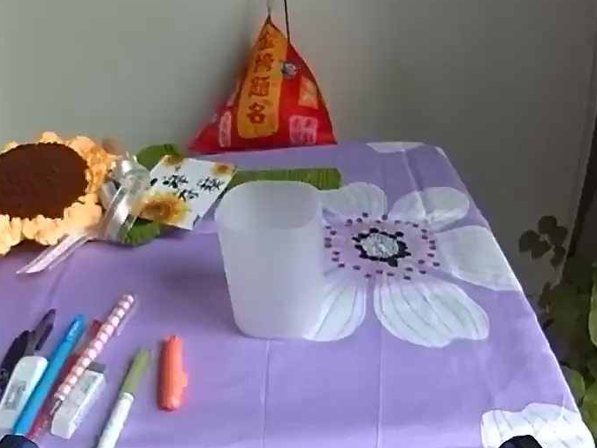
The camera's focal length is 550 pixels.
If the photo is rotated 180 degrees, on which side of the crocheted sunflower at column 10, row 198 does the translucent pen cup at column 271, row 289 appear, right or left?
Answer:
left
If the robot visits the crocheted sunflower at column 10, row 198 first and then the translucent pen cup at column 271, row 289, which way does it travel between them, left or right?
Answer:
right
